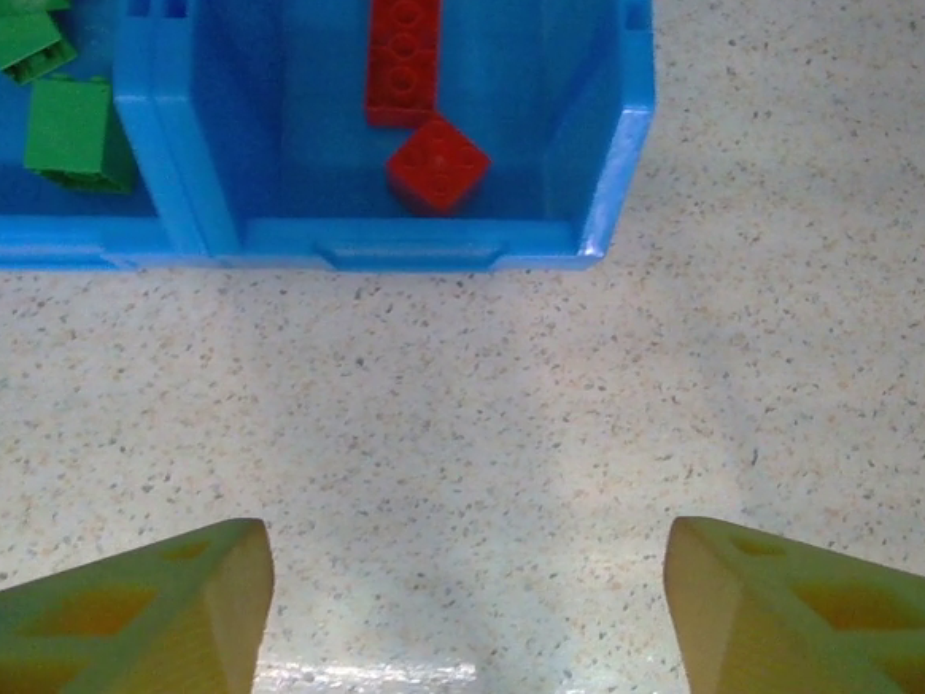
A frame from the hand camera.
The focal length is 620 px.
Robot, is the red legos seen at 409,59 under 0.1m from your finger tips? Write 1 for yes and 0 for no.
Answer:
0
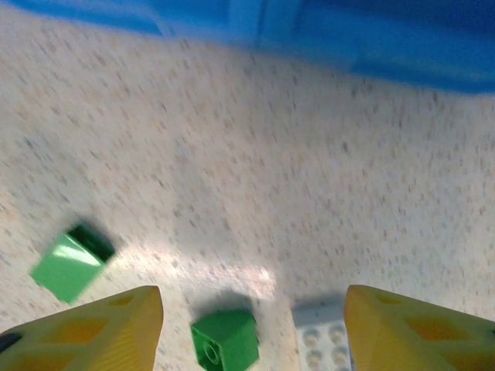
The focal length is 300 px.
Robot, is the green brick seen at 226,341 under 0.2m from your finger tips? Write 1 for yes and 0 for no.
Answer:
1
